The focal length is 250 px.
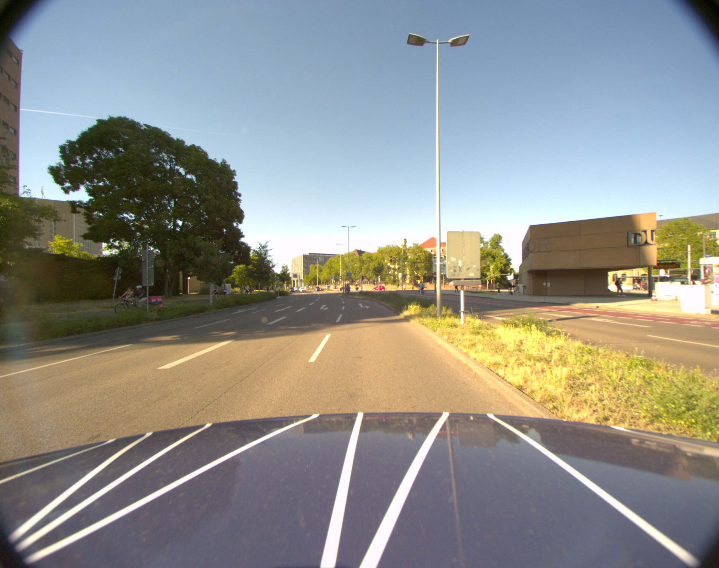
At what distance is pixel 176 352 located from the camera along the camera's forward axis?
7.17 metres

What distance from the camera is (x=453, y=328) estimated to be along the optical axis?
8456 mm

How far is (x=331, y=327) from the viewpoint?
10425 millimetres

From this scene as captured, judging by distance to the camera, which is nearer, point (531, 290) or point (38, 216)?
point (38, 216)

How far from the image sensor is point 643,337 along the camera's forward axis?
24.8 feet

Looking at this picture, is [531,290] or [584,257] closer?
[584,257]

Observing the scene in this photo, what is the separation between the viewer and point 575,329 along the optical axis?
9.10 m

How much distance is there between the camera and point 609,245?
23.5 metres

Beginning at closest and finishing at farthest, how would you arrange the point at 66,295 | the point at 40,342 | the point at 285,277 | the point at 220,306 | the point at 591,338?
1. the point at 591,338
2. the point at 40,342
3. the point at 220,306
4. the point at 66,295
5. the point at 285,277

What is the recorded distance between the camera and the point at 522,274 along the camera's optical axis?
39.7 m

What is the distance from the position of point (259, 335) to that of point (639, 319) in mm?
15691

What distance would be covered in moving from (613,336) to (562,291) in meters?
25.0

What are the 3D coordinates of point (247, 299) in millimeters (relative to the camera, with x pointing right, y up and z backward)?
(-10983, -1194, -24334)

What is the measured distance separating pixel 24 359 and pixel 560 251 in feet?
115

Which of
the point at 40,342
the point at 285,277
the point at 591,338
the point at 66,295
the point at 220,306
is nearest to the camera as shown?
the point at 591,338

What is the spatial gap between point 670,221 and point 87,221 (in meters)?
136

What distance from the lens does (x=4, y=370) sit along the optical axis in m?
5.91

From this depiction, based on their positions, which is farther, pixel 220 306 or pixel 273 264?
pixel 273 264

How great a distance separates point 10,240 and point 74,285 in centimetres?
2664

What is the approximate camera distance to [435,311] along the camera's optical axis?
13036mm

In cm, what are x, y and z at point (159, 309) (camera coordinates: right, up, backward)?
(-1171, -131, -1471)

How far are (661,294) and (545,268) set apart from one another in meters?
8.14

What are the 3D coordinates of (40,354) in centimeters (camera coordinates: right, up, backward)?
(-941, -198, -740)
